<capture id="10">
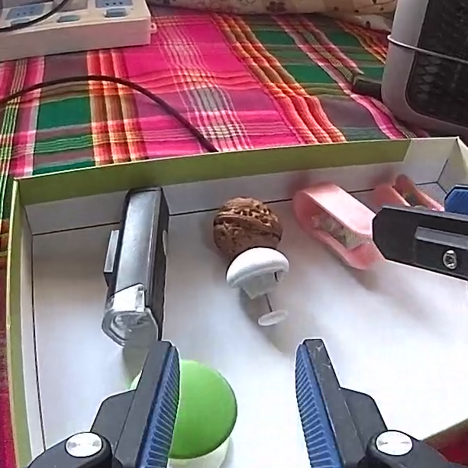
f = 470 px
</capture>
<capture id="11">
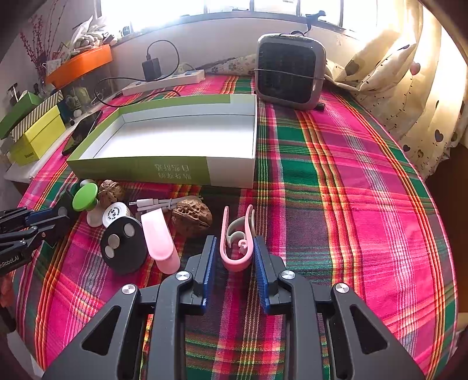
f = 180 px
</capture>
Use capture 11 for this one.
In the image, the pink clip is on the left.
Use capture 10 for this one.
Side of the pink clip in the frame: right.
